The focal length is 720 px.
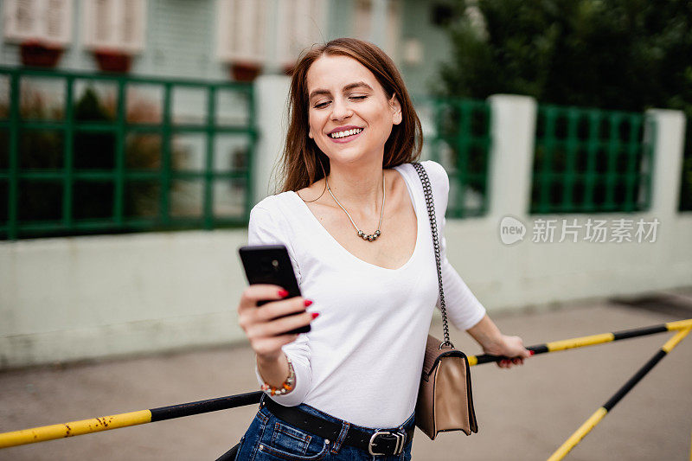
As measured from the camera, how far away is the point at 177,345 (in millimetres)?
5223

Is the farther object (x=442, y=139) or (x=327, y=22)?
(x=327, y=22)

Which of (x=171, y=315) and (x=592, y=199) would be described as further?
(x=592, y=199)

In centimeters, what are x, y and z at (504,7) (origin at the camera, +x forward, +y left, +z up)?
(869, -190, 268)

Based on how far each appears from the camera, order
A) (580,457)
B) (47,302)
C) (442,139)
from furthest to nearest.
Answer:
(442,139) → (47,302) → (580,457)

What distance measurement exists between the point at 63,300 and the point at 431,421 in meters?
3.55

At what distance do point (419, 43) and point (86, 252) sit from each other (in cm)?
984

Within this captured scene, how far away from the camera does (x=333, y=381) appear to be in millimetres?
1633

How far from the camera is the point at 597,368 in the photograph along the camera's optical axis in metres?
5.46

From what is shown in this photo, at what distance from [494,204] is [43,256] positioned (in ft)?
13.5

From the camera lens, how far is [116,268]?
16.1 ft

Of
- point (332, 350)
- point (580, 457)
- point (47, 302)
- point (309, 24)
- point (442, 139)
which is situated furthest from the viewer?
point (309, 24)

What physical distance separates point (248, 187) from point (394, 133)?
3718mm

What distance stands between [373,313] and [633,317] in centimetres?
616

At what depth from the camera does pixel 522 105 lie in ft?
22.8

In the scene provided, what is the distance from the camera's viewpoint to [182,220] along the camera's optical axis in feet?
17.4

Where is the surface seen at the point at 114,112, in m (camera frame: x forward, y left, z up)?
(5.94, 1.90, 0.97)

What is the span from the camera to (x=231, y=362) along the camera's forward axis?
5117mm

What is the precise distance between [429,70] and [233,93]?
831cm

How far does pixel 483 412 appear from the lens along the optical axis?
4457 mm

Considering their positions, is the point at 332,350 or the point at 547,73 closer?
the point at 332,350

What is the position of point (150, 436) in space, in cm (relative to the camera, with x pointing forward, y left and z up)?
(385, 104, -109)

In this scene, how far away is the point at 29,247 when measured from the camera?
15.1 feet
